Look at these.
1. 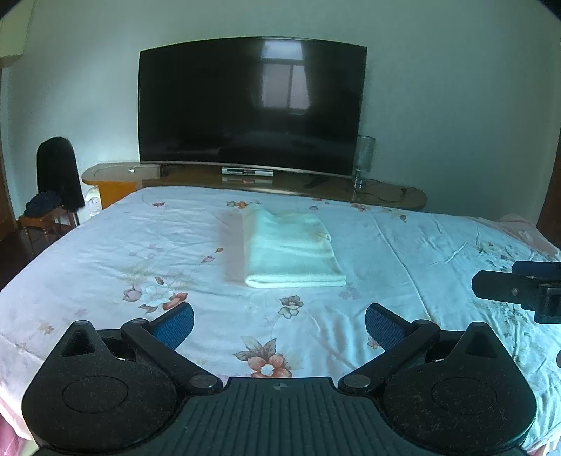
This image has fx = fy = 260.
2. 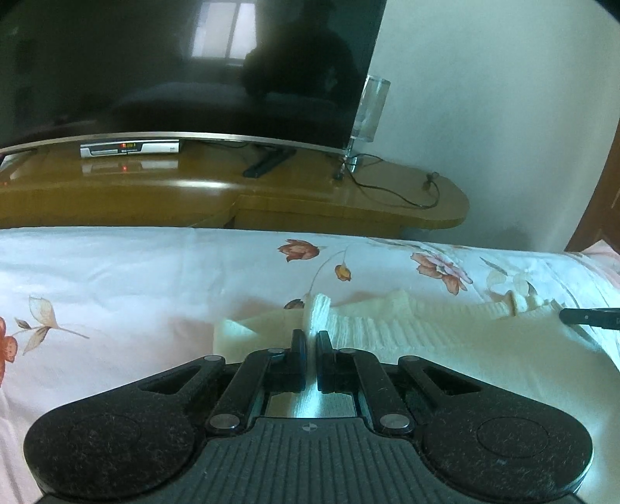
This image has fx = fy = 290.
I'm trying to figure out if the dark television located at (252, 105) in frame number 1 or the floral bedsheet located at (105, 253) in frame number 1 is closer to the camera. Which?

the floral bedsheet

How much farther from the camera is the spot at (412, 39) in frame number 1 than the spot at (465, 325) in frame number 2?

0.826 m

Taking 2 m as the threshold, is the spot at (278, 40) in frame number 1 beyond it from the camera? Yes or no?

no

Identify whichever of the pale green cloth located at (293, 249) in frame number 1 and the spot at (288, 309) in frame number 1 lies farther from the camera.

the pale green cloth located at (293, 249) in frame number 1

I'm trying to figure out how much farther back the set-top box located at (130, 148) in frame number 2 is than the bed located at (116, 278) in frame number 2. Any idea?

0.387 m

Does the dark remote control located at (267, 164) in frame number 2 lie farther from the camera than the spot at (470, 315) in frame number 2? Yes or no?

yes

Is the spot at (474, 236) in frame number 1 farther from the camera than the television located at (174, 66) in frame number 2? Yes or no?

yes

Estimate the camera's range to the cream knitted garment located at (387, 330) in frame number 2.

0.178 m

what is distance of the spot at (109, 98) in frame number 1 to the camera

1.364 m

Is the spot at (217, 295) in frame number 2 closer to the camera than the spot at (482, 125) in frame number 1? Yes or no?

yes

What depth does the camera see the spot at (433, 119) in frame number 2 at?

0.862 m

